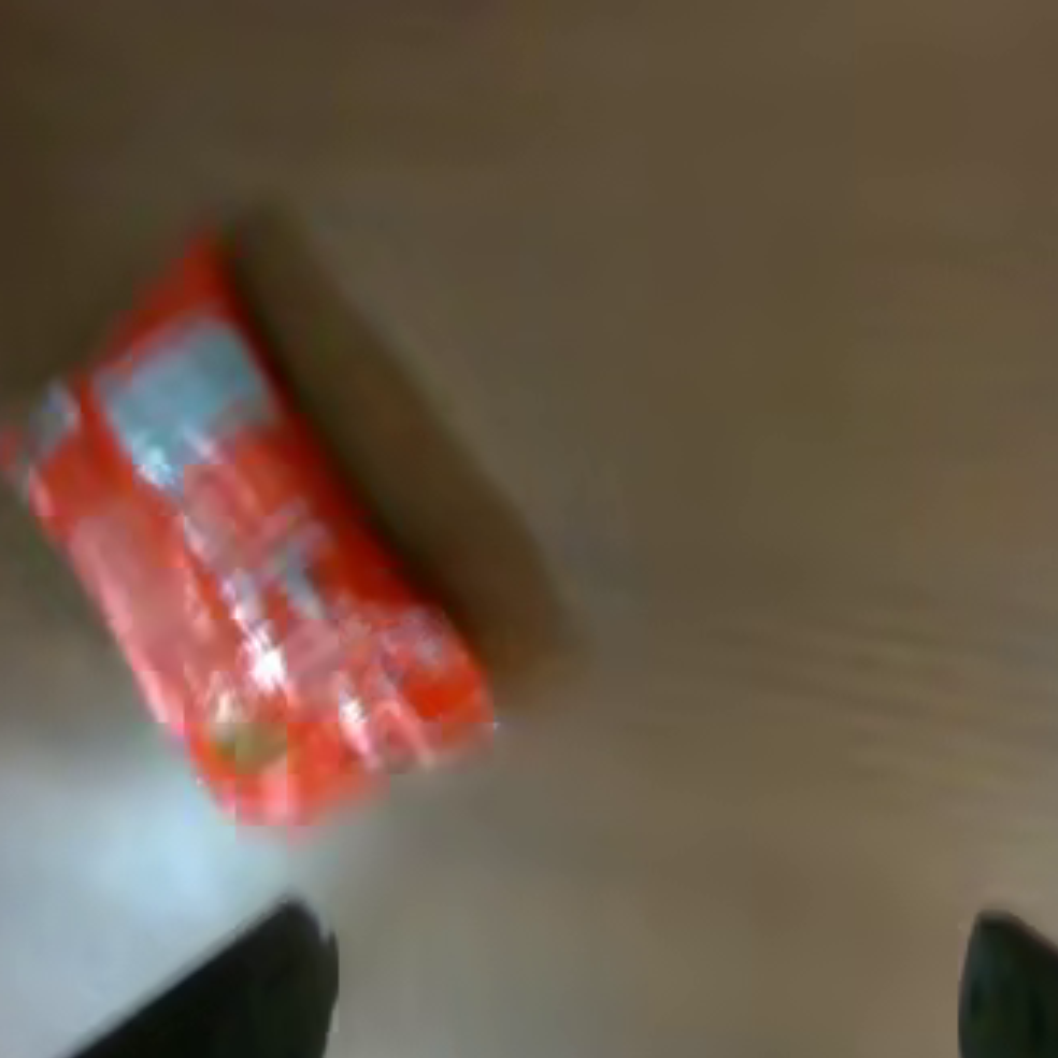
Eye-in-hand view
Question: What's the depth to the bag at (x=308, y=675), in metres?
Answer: 0.299 metres.

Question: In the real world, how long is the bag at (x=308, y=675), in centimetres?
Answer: 15.2 centimetres.

